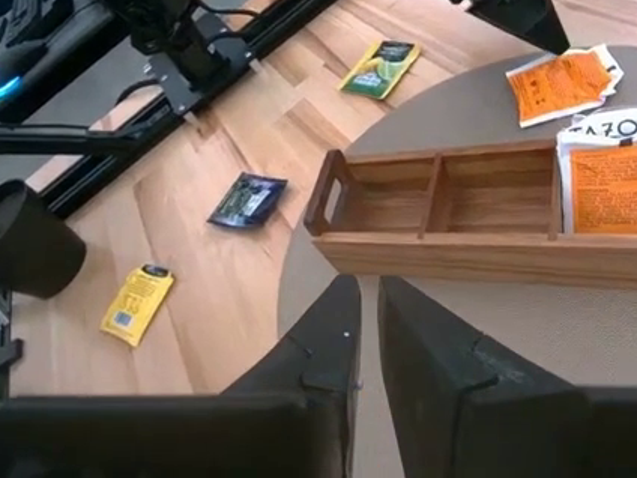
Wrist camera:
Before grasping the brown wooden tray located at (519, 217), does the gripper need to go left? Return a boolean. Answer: false
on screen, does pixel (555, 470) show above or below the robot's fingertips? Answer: below
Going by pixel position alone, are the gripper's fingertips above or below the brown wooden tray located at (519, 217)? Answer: below
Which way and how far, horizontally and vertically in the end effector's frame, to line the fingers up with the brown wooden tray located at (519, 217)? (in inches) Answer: right 4.6, down 2.3
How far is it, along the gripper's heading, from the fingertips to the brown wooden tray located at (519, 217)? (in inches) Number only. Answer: 7.9
